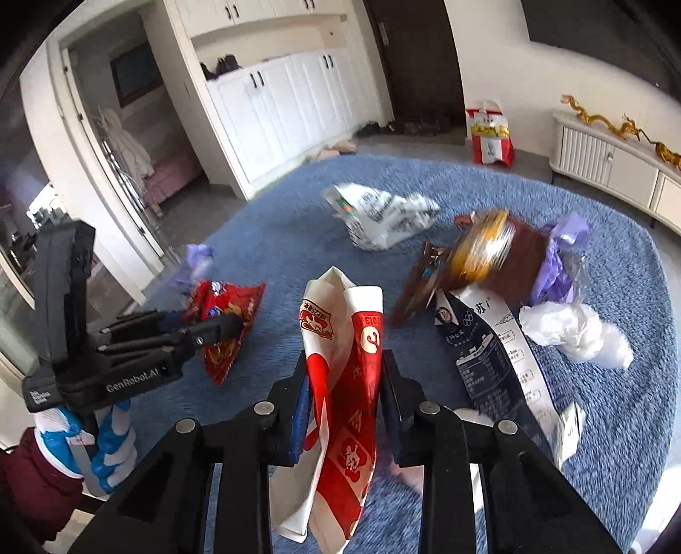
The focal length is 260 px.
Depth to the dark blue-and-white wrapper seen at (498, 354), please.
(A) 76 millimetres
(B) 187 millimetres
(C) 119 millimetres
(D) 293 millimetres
C
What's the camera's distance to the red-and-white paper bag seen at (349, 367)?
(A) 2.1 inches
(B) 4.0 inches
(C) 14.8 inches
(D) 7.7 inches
B
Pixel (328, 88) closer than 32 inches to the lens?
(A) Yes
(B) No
B
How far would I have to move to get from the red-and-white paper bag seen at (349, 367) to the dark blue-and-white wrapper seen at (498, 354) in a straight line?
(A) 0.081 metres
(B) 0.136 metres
A
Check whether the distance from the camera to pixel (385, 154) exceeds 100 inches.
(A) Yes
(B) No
B
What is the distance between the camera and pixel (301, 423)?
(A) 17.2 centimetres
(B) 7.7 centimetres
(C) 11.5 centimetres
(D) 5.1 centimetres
B
